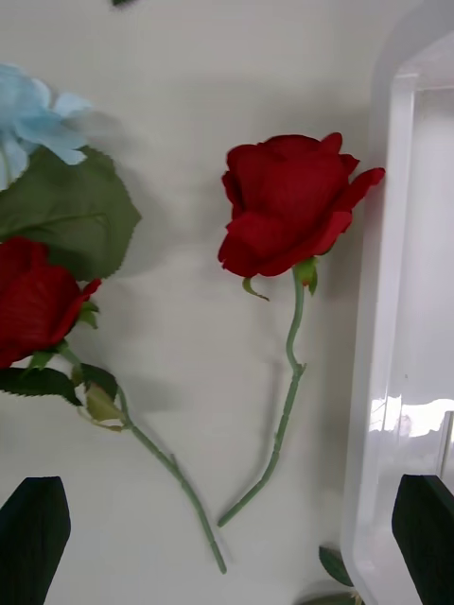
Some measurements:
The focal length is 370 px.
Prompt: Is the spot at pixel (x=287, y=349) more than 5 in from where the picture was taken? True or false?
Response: True.

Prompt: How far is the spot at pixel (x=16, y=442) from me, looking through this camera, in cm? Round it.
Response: Around 30 cm.

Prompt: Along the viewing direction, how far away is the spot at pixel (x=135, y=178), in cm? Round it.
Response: Around 23 cm.

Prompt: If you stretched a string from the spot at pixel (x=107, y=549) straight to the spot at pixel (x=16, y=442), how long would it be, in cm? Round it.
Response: Around 13 cm.

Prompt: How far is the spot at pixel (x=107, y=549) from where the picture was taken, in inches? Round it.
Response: Around 13 in.

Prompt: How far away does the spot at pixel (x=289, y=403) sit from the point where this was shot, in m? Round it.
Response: Around 0.27 m.

